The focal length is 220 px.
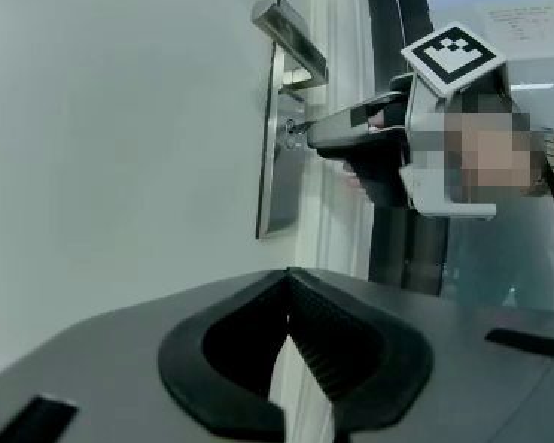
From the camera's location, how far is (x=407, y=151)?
6.68 inches

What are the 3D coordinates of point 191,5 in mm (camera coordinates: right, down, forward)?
(-82, -189, 136)

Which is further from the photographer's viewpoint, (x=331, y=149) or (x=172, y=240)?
(x=331, y=149)

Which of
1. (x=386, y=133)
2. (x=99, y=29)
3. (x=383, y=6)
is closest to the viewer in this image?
(x=99, y=29)

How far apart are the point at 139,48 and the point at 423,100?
218mm

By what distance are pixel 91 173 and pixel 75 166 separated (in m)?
0.012

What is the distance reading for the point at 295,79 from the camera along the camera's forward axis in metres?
0.235

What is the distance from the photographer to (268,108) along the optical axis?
237 millimetres

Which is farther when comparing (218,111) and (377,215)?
(377,215)

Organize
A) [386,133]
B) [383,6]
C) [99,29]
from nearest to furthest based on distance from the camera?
[99,29] → [386,133] → [383,6]

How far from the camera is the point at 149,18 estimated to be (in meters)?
0.117

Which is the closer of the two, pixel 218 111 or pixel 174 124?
pixel 174 124

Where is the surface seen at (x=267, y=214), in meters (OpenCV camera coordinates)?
(-0.011, -0.008, 0.256)

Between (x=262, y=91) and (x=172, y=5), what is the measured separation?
5.18 inches

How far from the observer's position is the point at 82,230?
0.415ft

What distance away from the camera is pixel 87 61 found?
99 millimetres

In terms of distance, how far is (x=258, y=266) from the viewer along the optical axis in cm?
26.8

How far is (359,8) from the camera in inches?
12.15

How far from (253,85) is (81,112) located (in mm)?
171

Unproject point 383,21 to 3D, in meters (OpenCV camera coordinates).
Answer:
(0.337, -0.597, 0.474)

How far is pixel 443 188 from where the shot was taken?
0.448 feet

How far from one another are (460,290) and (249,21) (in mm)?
795

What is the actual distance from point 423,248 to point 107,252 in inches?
26.60
